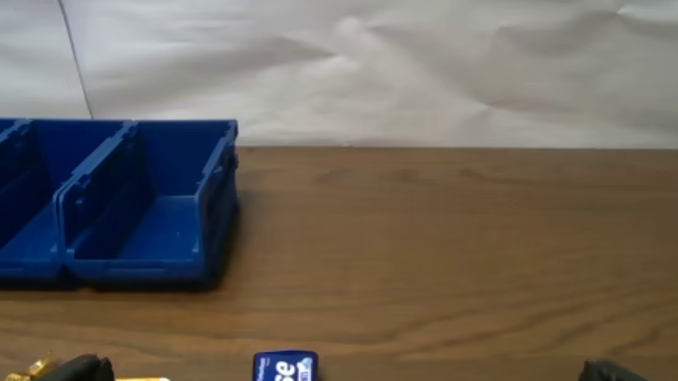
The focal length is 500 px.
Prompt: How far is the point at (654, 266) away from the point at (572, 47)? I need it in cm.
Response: roughly 27.4 cm

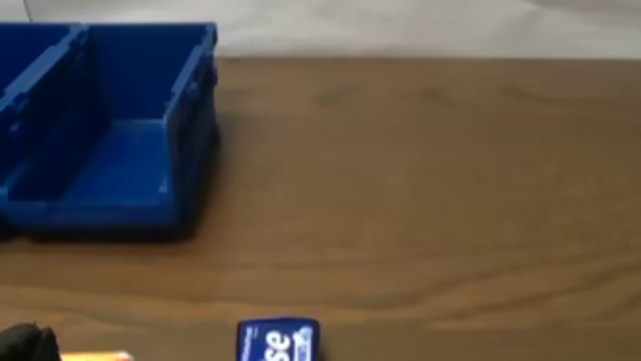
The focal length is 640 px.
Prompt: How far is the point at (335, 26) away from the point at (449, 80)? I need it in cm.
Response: roughly 12.2 cm

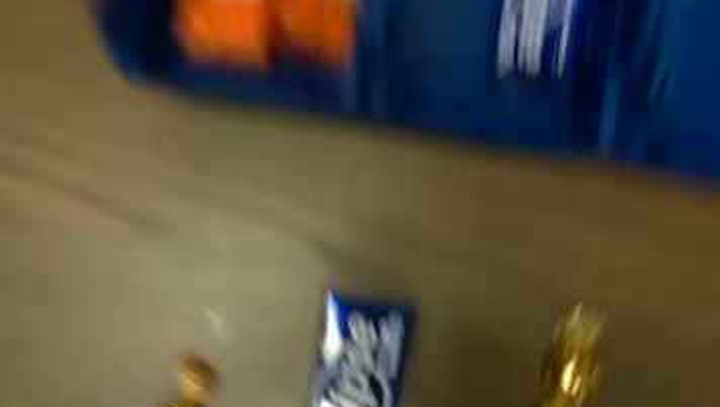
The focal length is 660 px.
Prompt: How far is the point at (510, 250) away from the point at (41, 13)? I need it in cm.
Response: roughly 25.9 cm

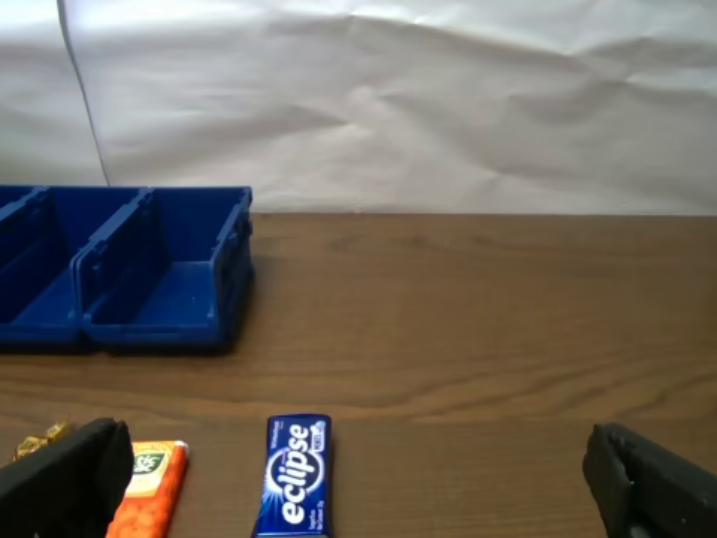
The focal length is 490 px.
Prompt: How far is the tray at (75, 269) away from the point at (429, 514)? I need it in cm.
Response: roughly 28.8 cm

